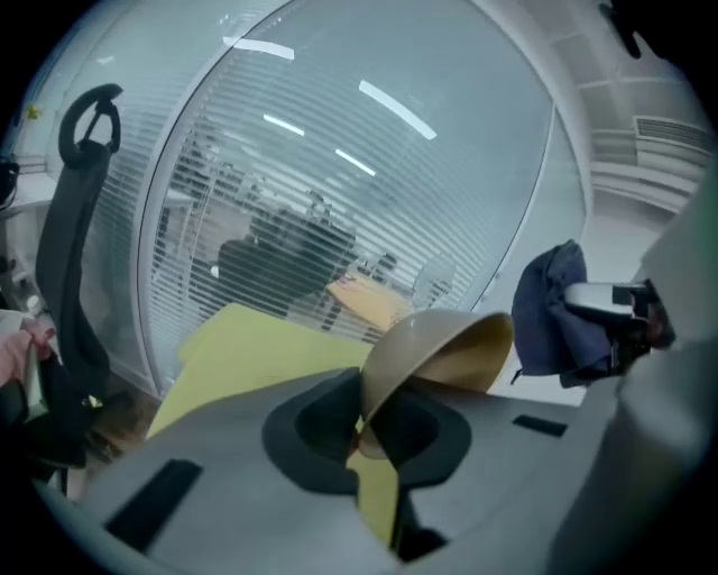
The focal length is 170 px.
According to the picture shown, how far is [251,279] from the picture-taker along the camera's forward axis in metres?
0.38

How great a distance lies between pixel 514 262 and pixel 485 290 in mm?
196

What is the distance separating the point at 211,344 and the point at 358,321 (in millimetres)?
367

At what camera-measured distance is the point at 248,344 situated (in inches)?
11.06

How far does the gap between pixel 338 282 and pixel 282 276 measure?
0.465 ft

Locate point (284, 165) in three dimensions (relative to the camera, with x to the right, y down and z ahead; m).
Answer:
(-0.160, -0.255, 0.296)

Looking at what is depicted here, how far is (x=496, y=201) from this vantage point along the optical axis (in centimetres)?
43.8

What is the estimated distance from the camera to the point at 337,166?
0.32 m

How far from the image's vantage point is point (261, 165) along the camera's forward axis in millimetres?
283

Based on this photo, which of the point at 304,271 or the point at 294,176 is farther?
the point at 304,271

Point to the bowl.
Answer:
(440,347)

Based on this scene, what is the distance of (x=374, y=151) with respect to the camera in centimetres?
32.2

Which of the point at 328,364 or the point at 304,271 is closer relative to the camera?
the point at 328,364

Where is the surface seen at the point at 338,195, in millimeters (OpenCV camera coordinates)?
(-49, -202, 351)

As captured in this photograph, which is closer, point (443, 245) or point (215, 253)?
point (215, 253)

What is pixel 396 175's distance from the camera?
35.6 centimetres

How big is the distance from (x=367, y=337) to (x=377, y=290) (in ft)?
0.54

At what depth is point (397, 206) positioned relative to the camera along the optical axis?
38.9 centimetres
